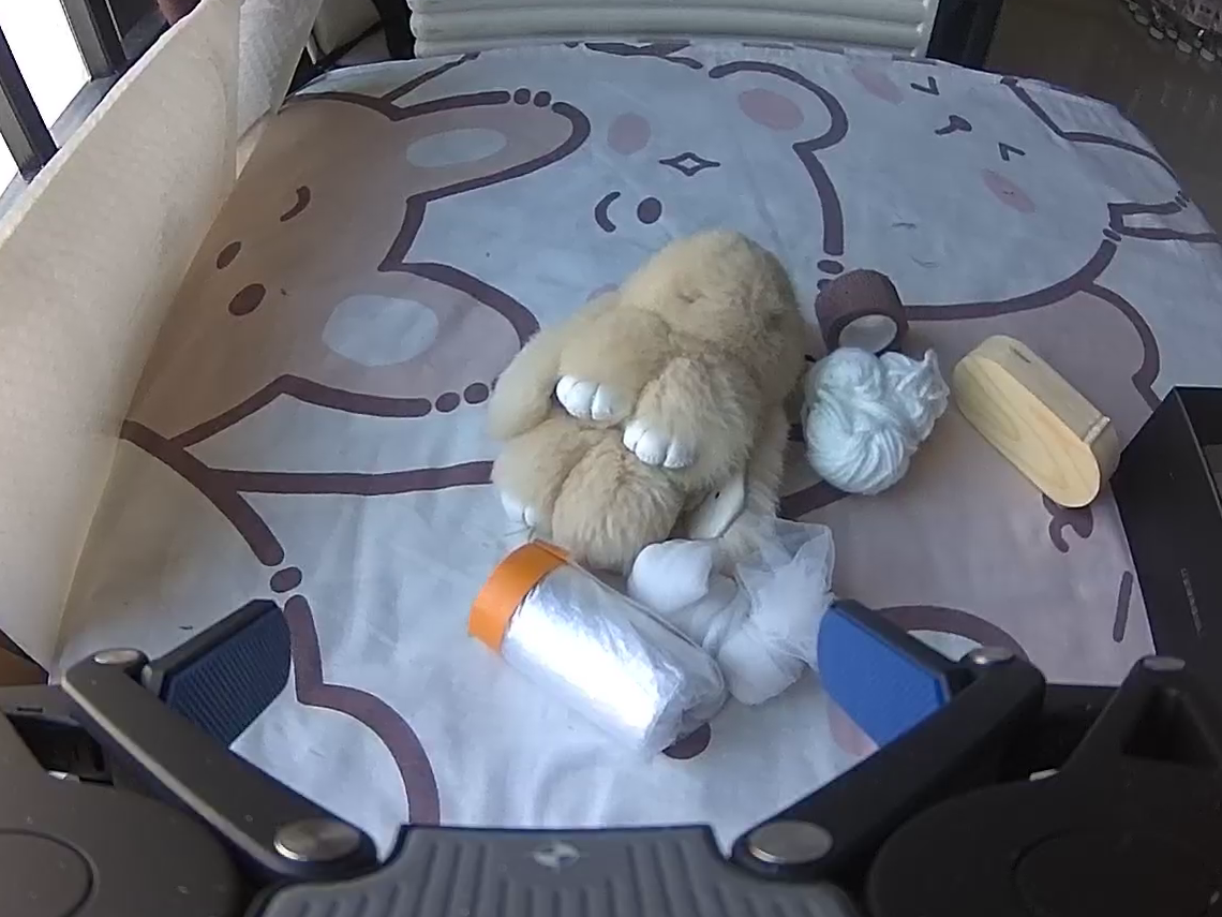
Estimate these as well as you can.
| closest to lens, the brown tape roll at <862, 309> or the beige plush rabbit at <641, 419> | The beige plush rabbit. |
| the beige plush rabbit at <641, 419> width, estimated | 12.5 centimeters. |
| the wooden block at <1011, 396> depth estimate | 32.6 centimeters. |
